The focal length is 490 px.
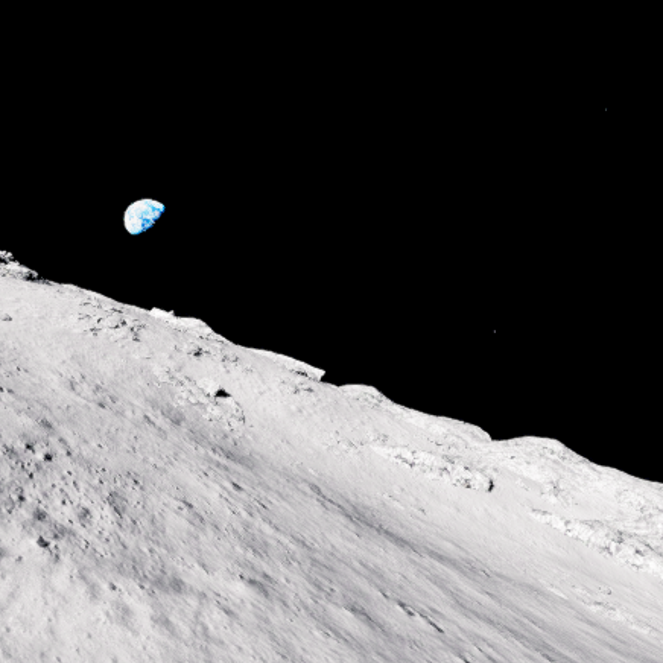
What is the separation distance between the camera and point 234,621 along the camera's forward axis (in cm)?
1406

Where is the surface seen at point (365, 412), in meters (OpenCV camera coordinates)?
(4.09, 10.14, 60.59)

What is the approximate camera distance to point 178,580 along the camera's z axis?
49.6 ft

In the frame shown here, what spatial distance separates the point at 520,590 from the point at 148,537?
25.5 meters

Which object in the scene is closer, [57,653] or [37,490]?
[57,653]

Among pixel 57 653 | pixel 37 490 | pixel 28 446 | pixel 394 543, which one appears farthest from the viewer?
pixel 394 543

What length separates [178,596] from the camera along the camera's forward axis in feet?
46.7

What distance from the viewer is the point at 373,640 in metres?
16.0

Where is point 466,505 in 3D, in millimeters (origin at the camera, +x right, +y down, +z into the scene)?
(12213, 16017, 45567)

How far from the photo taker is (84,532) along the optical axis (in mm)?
15647

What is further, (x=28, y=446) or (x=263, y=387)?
(x=263, y=387)

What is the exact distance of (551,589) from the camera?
113 feet

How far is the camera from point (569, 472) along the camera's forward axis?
6118 centimetres

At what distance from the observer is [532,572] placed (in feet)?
120

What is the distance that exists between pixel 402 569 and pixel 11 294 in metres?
48.3

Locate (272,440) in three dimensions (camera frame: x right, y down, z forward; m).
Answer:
(-5.24, 9.64, 42.76)

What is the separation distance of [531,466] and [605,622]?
28245 mm

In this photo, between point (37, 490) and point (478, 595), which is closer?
point (37, 490)

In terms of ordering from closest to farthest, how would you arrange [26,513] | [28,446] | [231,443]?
[26,513] → [28,446] → [231,443]

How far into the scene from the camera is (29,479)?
57.1ft

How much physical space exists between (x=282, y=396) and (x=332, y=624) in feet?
125

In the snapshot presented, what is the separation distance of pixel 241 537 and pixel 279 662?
7476mm

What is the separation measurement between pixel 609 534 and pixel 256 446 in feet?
108
